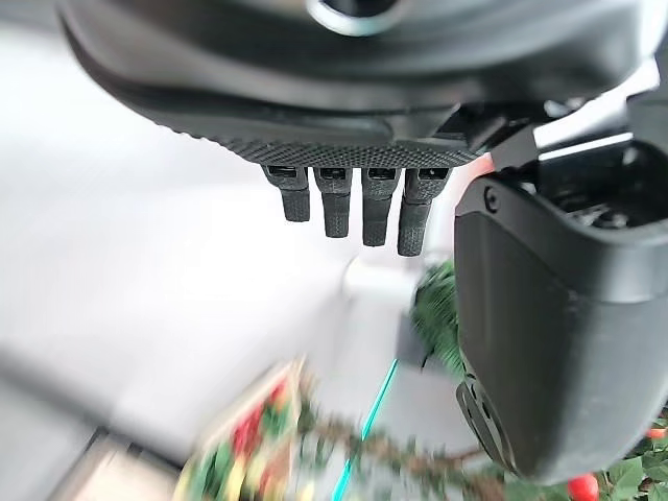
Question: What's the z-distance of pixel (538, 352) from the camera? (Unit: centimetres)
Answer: I'd say 6.6 centimetres.

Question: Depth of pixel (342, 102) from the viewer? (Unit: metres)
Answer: Roughly 0.052 metres.

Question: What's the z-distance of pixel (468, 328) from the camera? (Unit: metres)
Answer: I'd estimate 0.092 metres.

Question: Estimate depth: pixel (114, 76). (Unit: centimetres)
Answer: It's roughly 5.0 centimetres from the lens.

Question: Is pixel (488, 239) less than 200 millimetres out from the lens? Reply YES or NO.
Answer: YES

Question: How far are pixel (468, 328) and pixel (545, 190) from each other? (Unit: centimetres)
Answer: They're about 4.7 centimetres apart.

